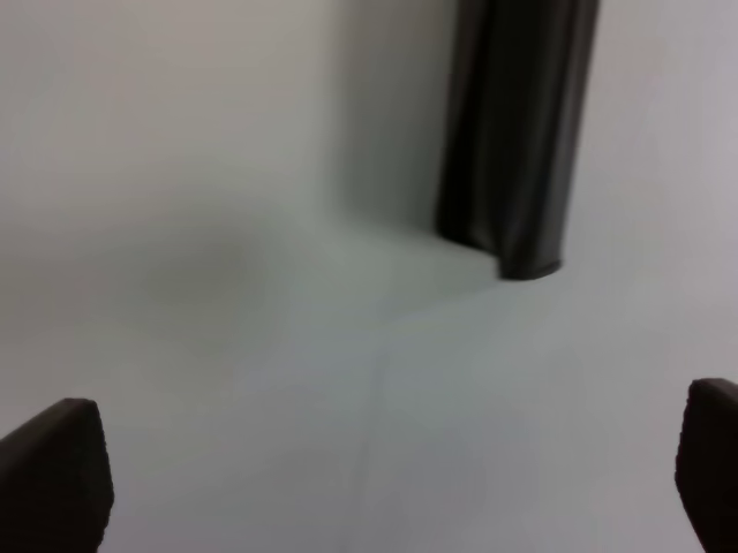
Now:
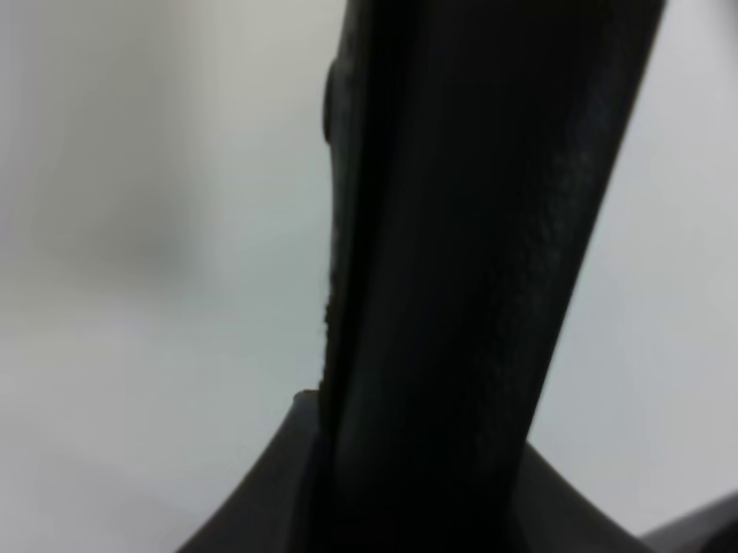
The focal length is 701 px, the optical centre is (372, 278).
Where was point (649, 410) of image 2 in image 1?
out of view
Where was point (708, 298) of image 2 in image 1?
out of view
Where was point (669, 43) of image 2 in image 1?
out of view
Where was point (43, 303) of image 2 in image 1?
[174, 134]
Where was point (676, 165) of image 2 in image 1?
out of view
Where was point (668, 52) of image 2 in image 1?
out of view
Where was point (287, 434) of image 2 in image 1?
on the gripper
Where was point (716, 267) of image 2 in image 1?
out of view
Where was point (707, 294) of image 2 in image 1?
out of view
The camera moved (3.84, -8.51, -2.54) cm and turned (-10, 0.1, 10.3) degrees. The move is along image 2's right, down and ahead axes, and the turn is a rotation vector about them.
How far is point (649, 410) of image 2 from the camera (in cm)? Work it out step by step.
Same point in image 1: out of view, so can't triangulate
Estimated depth ≈ 28.4 cm
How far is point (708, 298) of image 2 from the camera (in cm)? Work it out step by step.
Same point in image 1: out of view, so can't triangulate
Estimated depth ≈ 26.4 cm
